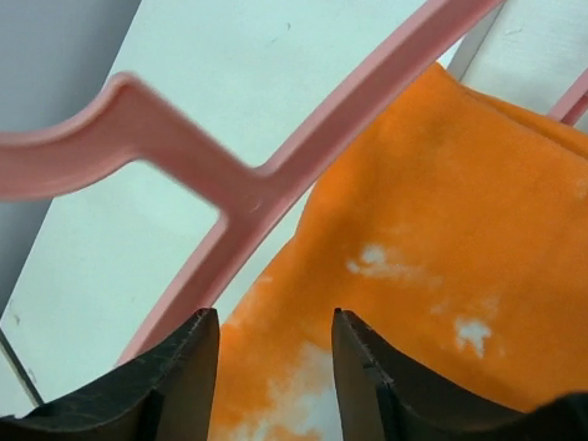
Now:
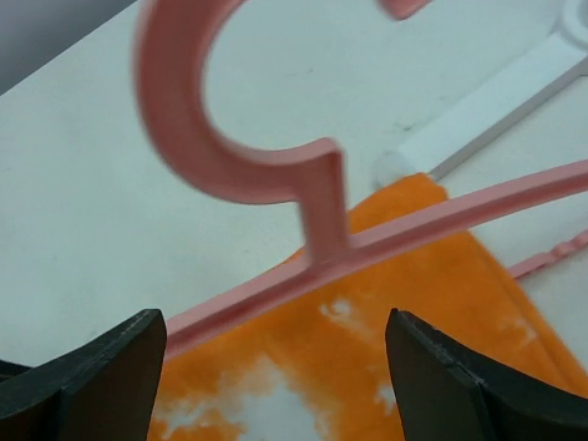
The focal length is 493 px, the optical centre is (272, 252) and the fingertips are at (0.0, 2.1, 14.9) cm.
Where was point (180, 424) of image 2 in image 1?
out of view
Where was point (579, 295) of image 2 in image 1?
out of view
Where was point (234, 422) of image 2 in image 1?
[305, 432]
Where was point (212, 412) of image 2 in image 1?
[276, 429]
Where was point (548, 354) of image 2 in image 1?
out of view
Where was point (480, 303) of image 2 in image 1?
[538, 177]
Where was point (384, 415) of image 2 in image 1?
[475, 358]
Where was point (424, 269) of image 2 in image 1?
[452, 168]
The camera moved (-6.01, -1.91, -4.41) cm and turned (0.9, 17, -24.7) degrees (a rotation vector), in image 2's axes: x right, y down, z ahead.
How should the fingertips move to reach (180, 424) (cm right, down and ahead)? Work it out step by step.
Same point in image 1: out of view, so can't triangulate
Estimated depth ≈ 23.6 cm
Right of the camera = (x - centre x) × depth / focal length = (180 - 272) × 23.6 / 493 = -4.4 cm
Down from the camera = (y - centre y) × depth / focal length = (424 - 252) × 23.6 / 493 = 8.2 cm
Offset = (right, down, depth) - fingertips = (-4.4, 8.2, 23.6) - (0.0, 2.1, 14.9) = (-4.4, 6.1, 8.7) cm
Would closing now pinch that exact spot? no
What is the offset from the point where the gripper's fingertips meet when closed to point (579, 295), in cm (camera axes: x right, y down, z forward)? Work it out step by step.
Same point in image 1: out of view, so can't triangulate
Estimated depth ≈ 28.4 cm
Right of the camera ≈ 18.0 cm
Down from the camera ≈ 2.6 cm
Offset = (right, down, depth) - fingertips = (18.0, 2.6, 28.4) - (0.0, 2.1, 14.9) = (18.0, 0.5, 13.5) cm
Would closing now pinch that exact spot? no
